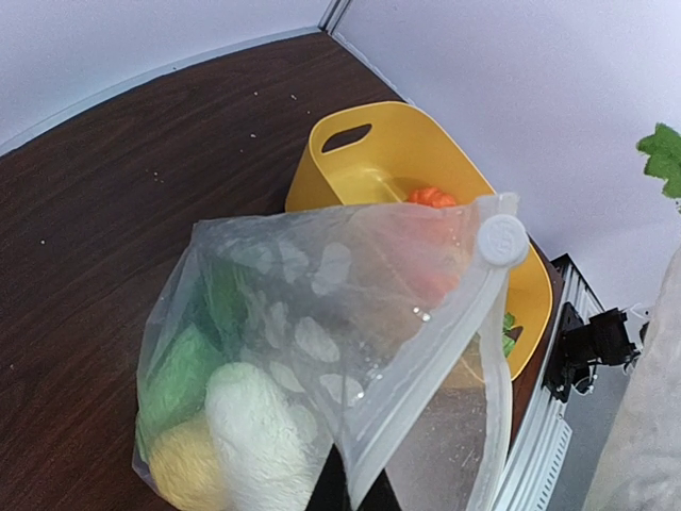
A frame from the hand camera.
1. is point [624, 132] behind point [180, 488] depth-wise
yes
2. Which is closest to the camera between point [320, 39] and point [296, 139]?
point [296, 139]
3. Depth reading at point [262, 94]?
0.461 m
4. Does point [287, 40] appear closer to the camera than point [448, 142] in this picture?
no
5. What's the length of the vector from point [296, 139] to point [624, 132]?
0.546 m
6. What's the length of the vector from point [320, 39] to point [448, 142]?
0.375 m
